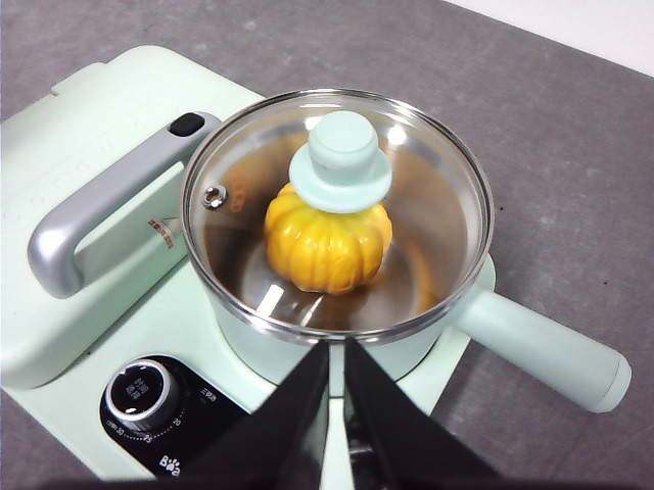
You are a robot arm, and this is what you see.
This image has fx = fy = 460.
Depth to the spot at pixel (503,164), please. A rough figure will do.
45cm

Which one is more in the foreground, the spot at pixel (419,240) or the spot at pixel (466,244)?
The spot at pixel (466,244)

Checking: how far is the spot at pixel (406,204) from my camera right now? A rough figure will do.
28cm

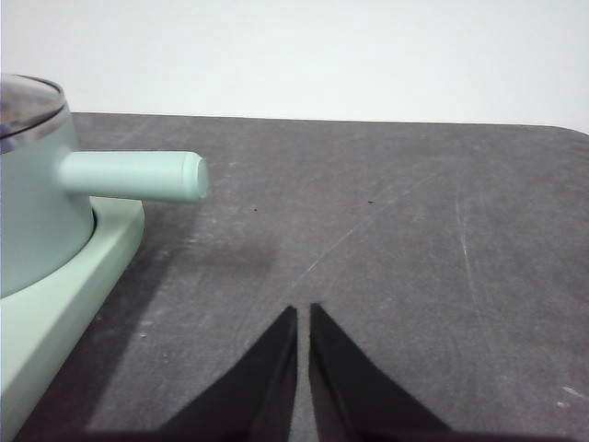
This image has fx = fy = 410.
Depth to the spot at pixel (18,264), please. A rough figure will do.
24cm

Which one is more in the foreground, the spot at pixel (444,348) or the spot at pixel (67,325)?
The spot at pixel (67,325)

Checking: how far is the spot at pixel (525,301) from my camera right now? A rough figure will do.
33cm

